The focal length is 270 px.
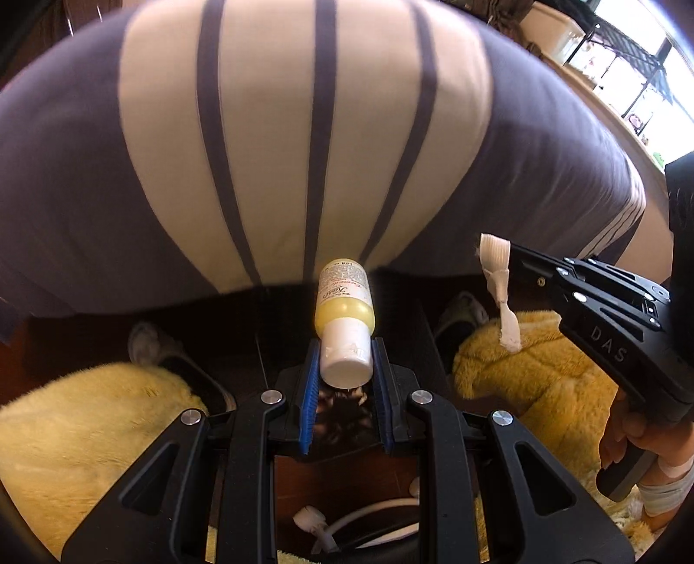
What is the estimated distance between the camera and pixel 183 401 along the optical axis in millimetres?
264

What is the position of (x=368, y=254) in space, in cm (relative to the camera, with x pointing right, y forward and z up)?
(1.8, 24.8, 2.4)

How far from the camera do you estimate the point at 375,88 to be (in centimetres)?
10.3

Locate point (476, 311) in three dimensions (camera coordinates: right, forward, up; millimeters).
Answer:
(264, 503, -63)

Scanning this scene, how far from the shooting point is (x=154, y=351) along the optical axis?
1.103 feet

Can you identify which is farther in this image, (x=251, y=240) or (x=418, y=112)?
(x=251, y=240)

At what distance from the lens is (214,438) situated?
60 millimetres

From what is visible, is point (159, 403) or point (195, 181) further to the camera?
point (159, 403)

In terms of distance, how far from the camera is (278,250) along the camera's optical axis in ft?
0.68

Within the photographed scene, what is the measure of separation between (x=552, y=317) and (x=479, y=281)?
29.3cm

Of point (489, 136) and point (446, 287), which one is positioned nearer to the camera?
point (489, 136)

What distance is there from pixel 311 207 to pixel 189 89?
105 millimetres

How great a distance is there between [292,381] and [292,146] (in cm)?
10.8

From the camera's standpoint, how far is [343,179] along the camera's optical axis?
14.9 cm

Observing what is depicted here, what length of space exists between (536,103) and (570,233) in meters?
0.21

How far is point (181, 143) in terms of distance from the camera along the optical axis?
98 millimetres

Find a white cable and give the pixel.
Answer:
(347,516)

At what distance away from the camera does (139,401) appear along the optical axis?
202 mm

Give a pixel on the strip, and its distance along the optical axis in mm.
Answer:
(499, 278), 138 mm
